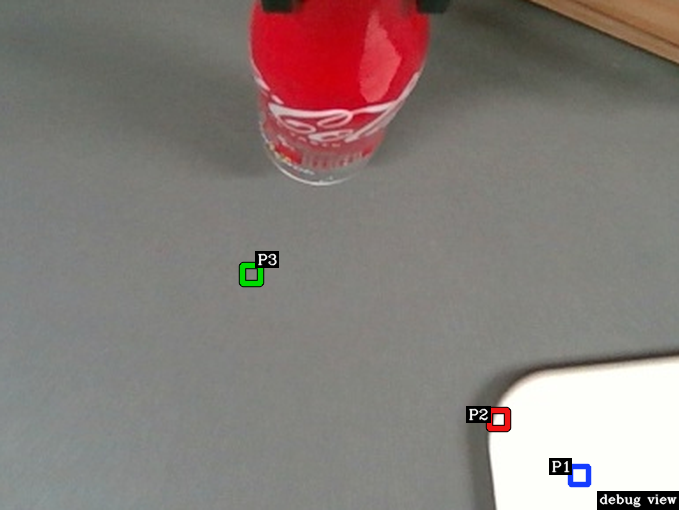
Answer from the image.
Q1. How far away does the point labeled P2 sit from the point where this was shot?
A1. 348 millimetres.

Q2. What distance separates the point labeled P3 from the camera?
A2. 347 millimetres.

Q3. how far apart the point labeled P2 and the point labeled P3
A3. 144 millimetres.

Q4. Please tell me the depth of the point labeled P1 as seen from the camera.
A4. 350 millimetres.

